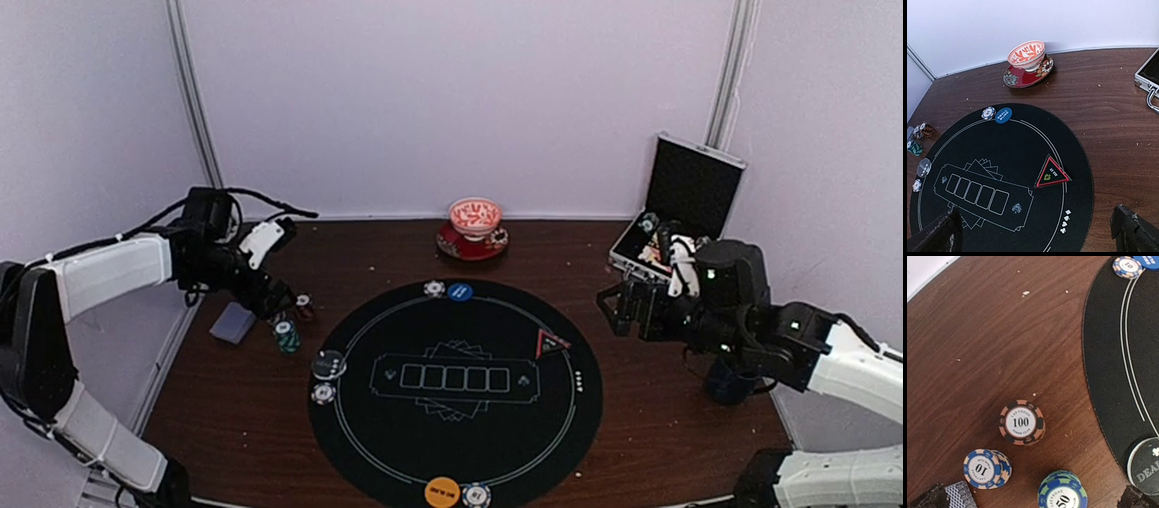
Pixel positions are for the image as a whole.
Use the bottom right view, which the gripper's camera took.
Please find the distance between the blue round disc at pixel (1147,259) and the gripper's fingertips. No need to be exact.
Answer: 34 cm.
